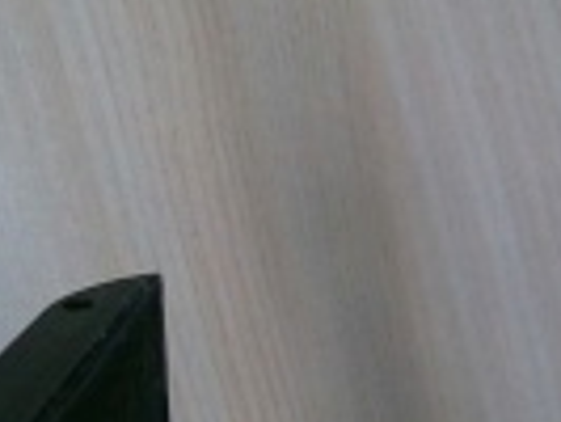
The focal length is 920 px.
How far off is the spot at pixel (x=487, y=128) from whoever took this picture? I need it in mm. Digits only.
169
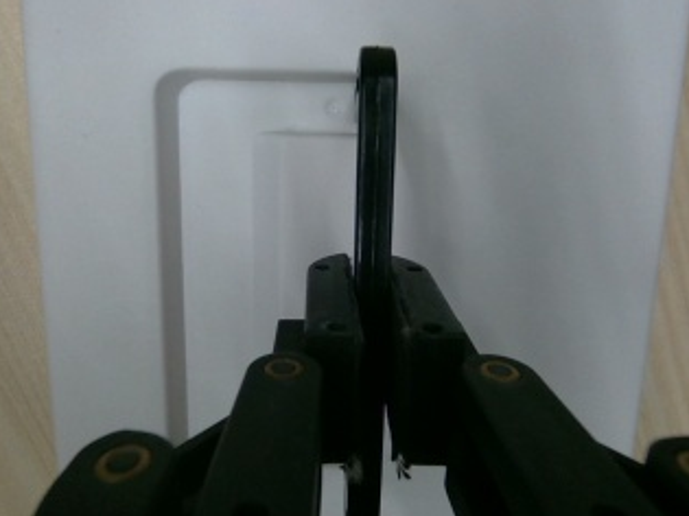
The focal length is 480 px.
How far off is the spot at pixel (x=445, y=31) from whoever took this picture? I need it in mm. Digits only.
144
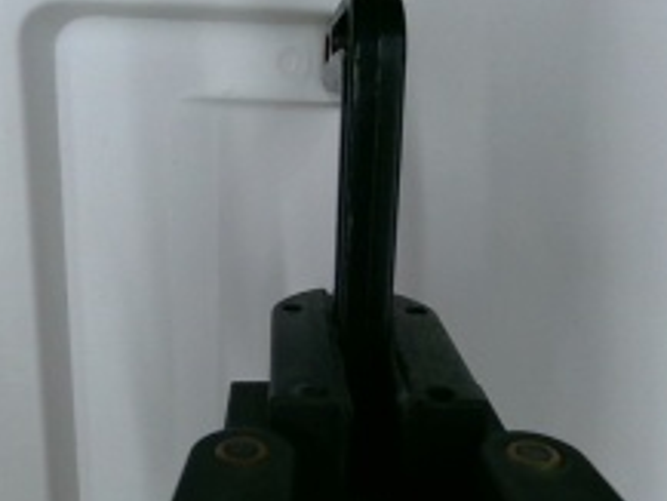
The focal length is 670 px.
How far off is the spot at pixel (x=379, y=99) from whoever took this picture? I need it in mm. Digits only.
83
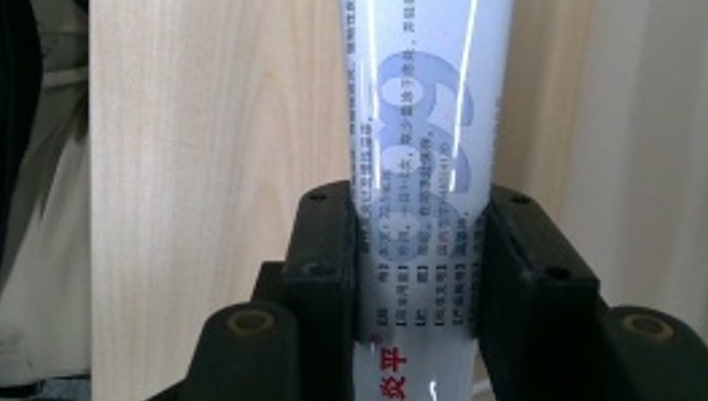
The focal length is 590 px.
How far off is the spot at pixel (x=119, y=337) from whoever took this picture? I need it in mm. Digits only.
245
